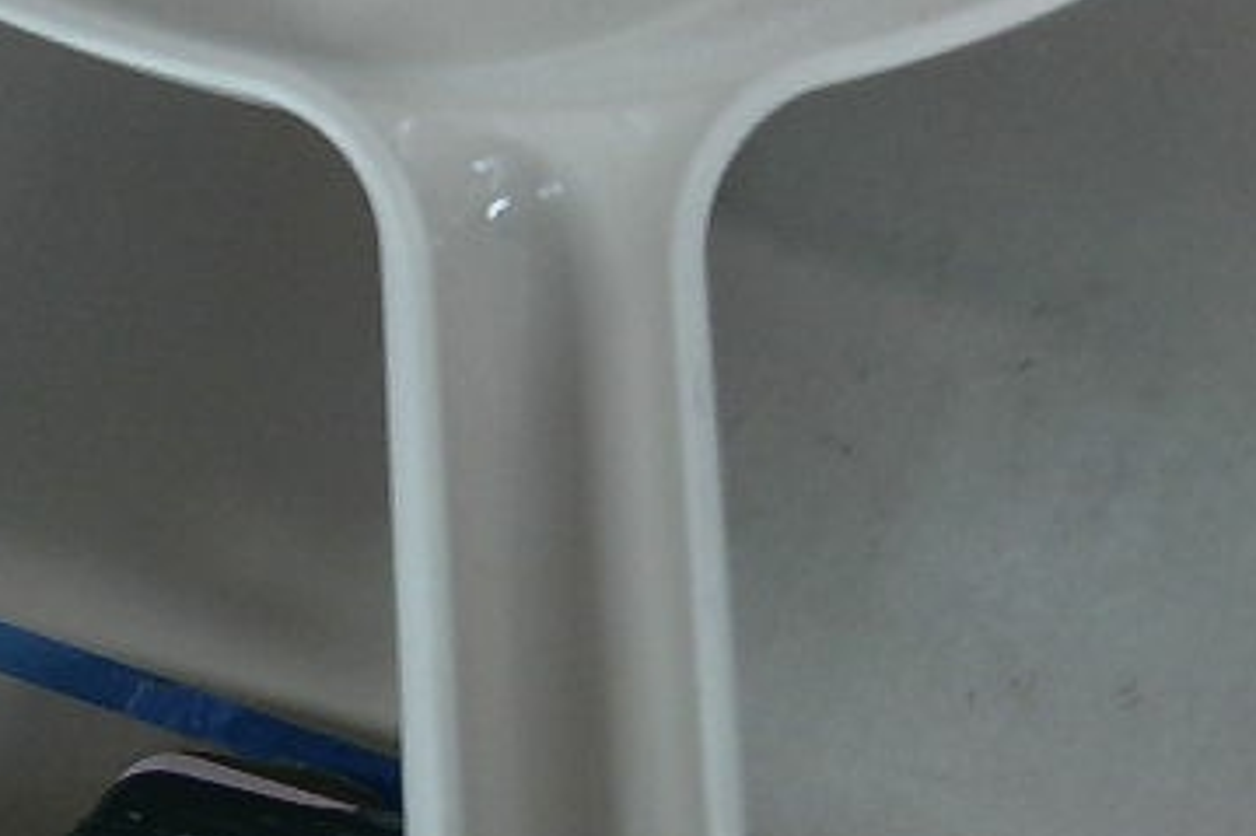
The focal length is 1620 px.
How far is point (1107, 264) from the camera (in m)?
0.317
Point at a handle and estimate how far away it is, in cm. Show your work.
Position in the image: (565, 641)
Opposite edges: (403, 706), (728, 693)
Span in the image = sqrt((728 - 403)^2 + (706 - 693)^2) = 325 px
True span: about 2.8 cm
Depth = focal length * true span / span in the image = 1620 * 2.8 / 325 = 14.0 cm
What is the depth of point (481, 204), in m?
0.151
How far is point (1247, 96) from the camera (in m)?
0.314
